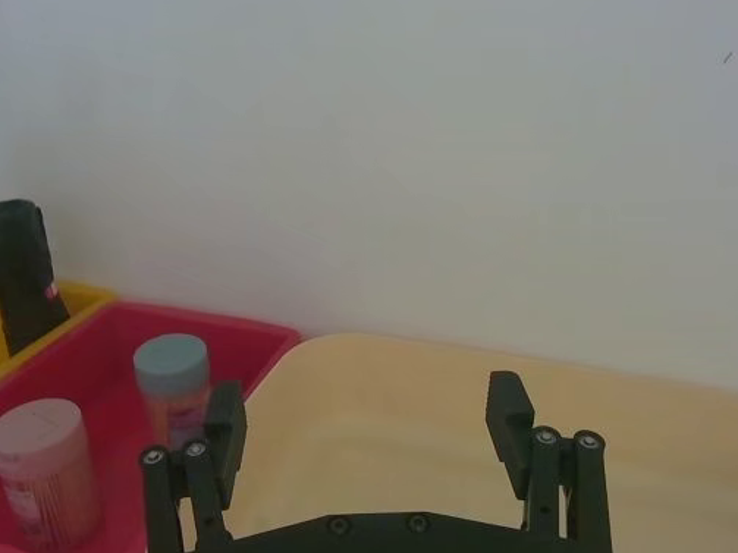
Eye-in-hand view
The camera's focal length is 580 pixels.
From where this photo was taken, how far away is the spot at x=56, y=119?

Approximately 45.8 centimeters

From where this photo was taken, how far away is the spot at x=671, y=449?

Approximately 38.8 centimeters

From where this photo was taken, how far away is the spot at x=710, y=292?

Approximately 35.3 centimeters

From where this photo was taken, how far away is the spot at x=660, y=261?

Approximately 35.5 centimeters

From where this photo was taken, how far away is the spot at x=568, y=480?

Approximately 14.4 centimeters

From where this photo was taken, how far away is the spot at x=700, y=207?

Approximately 33.5 centimeters

